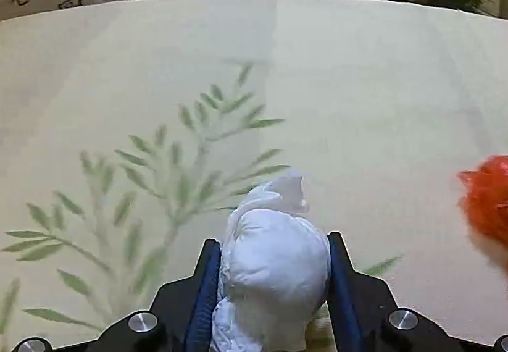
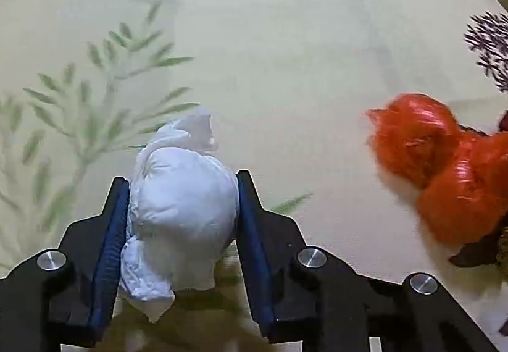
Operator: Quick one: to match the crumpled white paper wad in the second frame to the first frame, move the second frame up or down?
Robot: Down.
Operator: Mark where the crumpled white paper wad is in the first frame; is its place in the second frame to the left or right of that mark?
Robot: Left.
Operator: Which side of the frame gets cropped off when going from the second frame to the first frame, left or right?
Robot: Right.
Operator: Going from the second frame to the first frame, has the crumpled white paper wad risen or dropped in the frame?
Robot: Dropped.
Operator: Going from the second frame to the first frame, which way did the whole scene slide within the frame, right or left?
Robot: Right.
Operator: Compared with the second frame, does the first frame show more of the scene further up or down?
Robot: Up.
